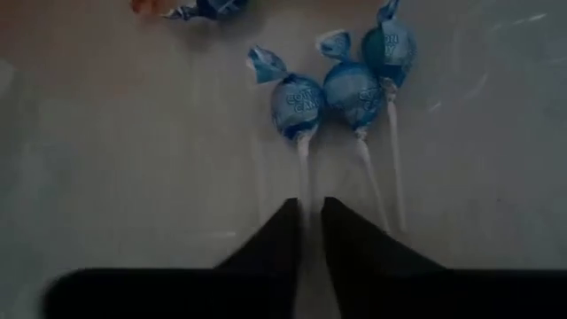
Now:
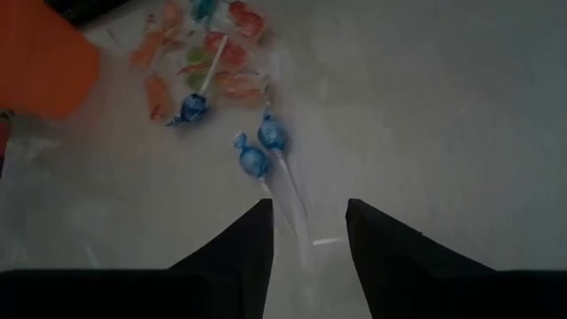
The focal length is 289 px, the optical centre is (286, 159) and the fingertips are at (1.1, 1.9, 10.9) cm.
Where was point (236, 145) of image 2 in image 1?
[326, 51]
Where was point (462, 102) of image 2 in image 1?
out of view
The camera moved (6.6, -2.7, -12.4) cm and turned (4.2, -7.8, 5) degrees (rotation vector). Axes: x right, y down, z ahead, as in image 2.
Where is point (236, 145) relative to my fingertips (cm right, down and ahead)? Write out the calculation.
Same point in image 1: (326, 51)
Lens distortion: small
Without the rotation = (326, 51) rotated by (-4.2, 7.8, -5) degrees = (357, 67)
Shift in x = 357 − 236 = 121 px
Pixels from centre = 357 − 286 = 71 px
Depth = (focal length × move right − pixels from centre × move ahead) / shift = (289 × 6.6 − 71 × (-12.4)) / 121 = (1907.4 − (-880.4)) / 121 = 2787.8 / 121 = 23.0 cm
Right of the camera = (x − centre x) × depth / focal length = (236 − 286) × 23.0 / 289 = -4.0 cm
Down from the camera = (y − centre y) × depth / focal length = (145 − 159) × 23.0 / 289 = -1.1 cm
Offset = (right, down, depth) − fingertips = (-4.0, -1.1, 23.0) − (1.1, 1.9, 10.9) = (-5.1, -3.0, 12.1) cm
Would the fingertips close on that exact spot? no
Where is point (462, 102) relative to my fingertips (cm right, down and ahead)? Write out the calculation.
Same point in image 1: out of view, so can't triangulate
Depth ≈ 19.0 cm
Right of the camera = (x − centre x) × depth / focal length = (462 − 286) × 19.0 / 289 = 11.6 cm
Down from the camera = (y − centre y) × depth / focal length = (102 − 159) × 19.0 / 289 = -3.7 cm
Offset = (right, down, depth) − fingertips = (11.6, -3.7, 19.0) − (1.1, 1.9, 10.9) = (10.5, -5.6, 8.1) cm
Would the fingertips close on that exact spot? no
